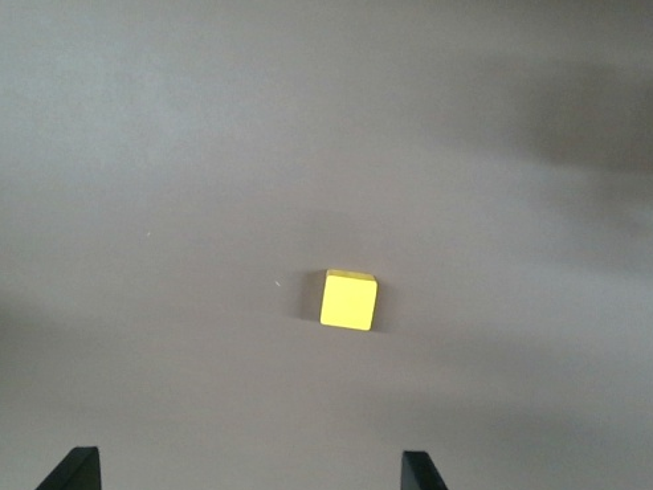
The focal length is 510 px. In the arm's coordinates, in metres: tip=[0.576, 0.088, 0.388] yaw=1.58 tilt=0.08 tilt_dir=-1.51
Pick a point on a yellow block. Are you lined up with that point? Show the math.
Yellow block: pixel (349, 298)
Where the gripper would land: (306, 289)
Gap right in the picture ≈ 0.043 m
Gap up in the picture ≈ -0.003 m
Picture right, in the arm's axes = (cos(yaw), sin(yaw)) = (cos(1.58), sin(1.58)) = (-0.009, 1.000)
Picture up, in the arm's axes = (-sin(yaw), cos(yaw)) = (-1.000, -0.009)
Move = gap right × picture right + gap up × picture up = 0.043 × (-0.009, 1.000) + (-0.003) × (-1.000, -0.009) = (0.003, 0.043) m
New position = tip + move = (0.576, 0.088) + (0.003, 0.043) = (0.579, 0.131) m
Length of the move = √(0.003² + 0.043²) = 0.043 m
Lined up (within 0.02 m)? 0.043 ≥ 0.02, so no
